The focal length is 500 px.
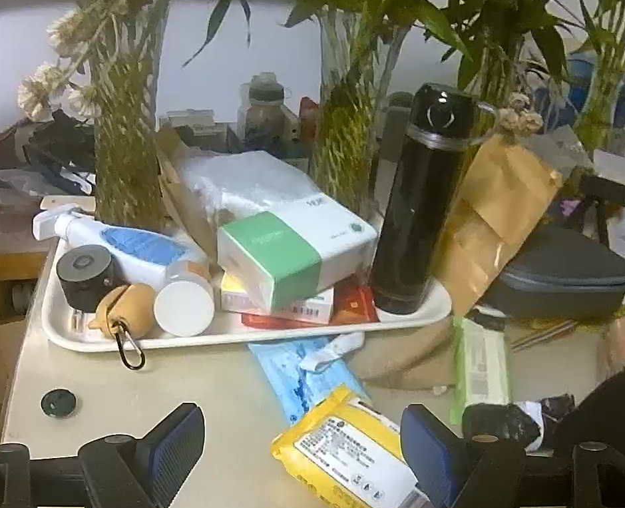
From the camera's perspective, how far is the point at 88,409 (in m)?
0.357

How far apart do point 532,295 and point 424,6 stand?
329 millimetres

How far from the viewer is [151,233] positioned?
1.710 ft

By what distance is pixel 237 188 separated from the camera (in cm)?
54.4

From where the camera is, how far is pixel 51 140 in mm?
727

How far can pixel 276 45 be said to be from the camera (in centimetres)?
99.1

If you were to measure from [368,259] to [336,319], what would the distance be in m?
0.070

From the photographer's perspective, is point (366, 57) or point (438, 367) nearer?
point (438, 367)

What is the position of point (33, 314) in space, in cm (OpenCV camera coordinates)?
(-28.2, 5.6, 43.9)

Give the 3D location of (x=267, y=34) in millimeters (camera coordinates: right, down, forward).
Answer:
(-94, -468, 975)

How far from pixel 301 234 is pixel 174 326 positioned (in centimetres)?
14.5

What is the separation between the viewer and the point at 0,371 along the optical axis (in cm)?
76.2

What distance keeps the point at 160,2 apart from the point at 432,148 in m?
0.311

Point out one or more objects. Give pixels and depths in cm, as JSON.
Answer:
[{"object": "yellow plastic wipes pack", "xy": [353, 463], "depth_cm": 30.3}]

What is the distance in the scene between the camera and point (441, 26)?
0.460 metres

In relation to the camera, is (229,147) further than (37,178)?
Yes

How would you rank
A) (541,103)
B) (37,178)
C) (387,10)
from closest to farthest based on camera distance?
(387,10), (37,178), (541,103)

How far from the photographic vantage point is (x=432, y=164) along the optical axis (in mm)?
451
